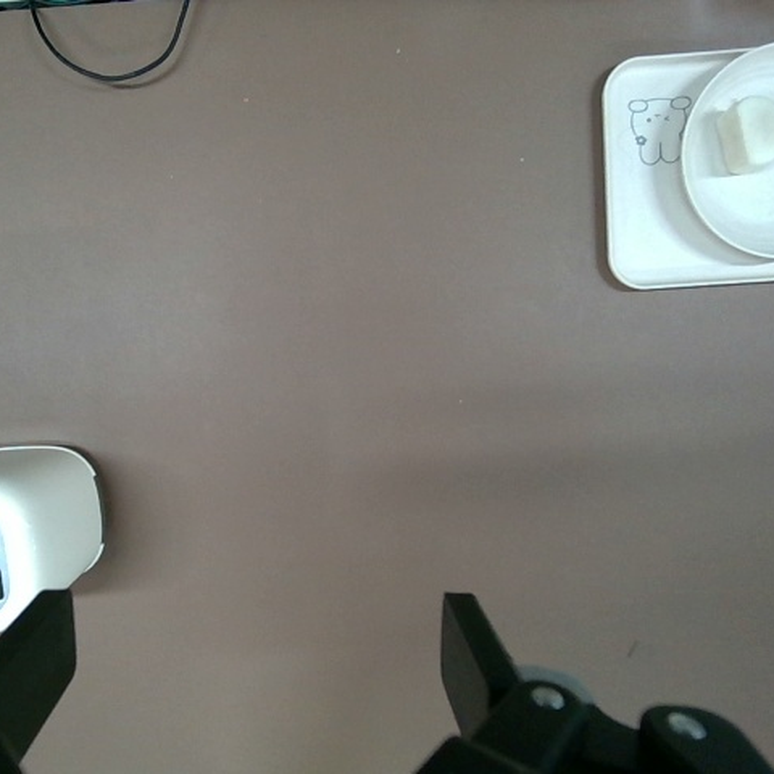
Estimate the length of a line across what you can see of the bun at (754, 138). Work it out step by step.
Physical span: about 6.7 cm
Edges: (746, 97), (761, 167)
Span in the image = sqrt((761 - 746)^2 + (167 - 97)^2) = 72 px
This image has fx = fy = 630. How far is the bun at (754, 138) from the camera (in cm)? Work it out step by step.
Distance from the camera = focal length * physical span / span in the image = 630 * 6.7 / 72 = 58.6 cm
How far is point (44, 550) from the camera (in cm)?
49.4
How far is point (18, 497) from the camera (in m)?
0.481
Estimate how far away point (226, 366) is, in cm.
63.0
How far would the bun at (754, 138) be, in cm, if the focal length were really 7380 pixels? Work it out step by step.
Distance from the camera = focal length * physical span / span in the image = 7380 * 6.7 / 72 = 686.8 cm
